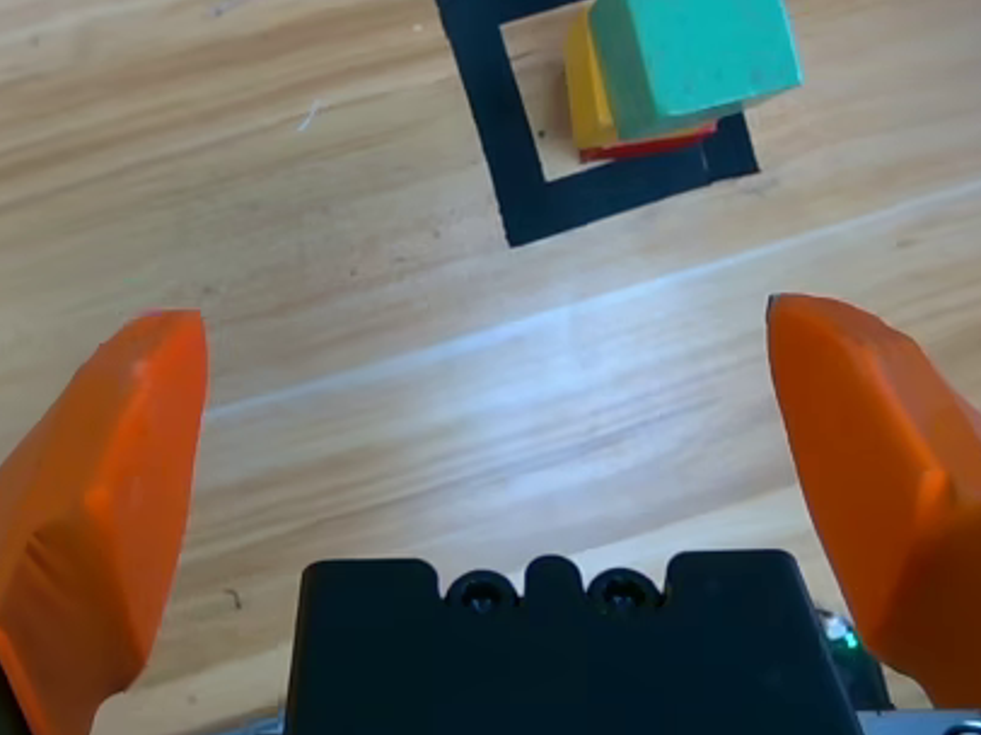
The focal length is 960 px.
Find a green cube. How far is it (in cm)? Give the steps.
Position in the image: (692, 30)
Edge pixels: (602, 62), (785, 17)
Size in pixels = sqrt((785 - 602)^2 + (62 - 17)^2) = 188 px
Physical size: about 5.2 cm
Distance from the camera = focal length * physical size / size in pixels = 960 * 5.2 / 188 = 26.6 cm
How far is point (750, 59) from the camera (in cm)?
25.4
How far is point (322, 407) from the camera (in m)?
0.36
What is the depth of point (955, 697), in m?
0.09
